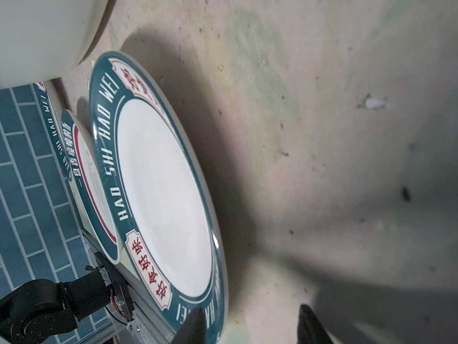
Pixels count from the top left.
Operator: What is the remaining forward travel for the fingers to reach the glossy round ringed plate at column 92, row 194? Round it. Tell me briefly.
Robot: I'd say 25cm.
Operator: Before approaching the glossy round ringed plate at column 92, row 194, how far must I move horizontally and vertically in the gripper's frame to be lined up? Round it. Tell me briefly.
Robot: The gripper should go 22cm to the left and 9cm down.
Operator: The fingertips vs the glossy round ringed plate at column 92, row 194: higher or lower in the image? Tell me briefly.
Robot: In the image, the fingertips appear lower than the glossy round ringed plate at column 92, row 194.
